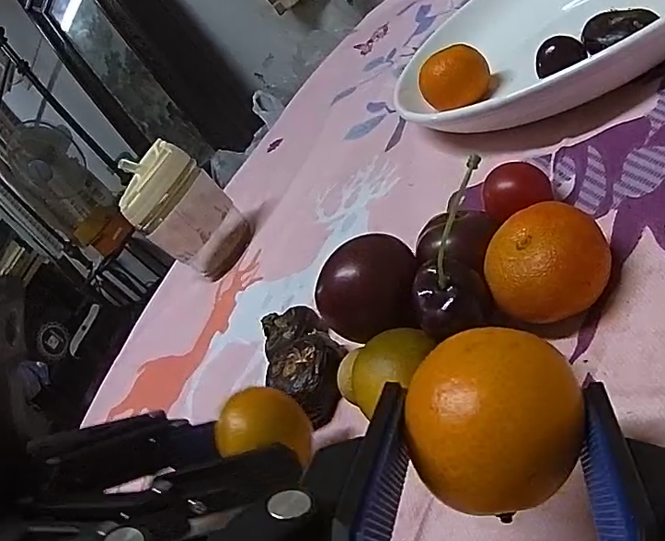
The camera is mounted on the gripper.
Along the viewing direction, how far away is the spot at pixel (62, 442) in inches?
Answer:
Approximately 9.1 inches.
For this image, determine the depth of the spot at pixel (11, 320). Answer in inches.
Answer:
Approximately 8.9 inches.
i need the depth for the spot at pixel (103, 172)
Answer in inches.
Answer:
Approximately 94.9 inches.
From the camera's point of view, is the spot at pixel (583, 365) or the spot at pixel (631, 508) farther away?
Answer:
The spot at pixel (583, 365).
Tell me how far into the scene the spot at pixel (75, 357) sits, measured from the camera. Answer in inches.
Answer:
Approximately 156.2 inches.
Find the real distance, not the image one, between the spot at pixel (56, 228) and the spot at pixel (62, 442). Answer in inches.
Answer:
Approximately 145.2 inches.
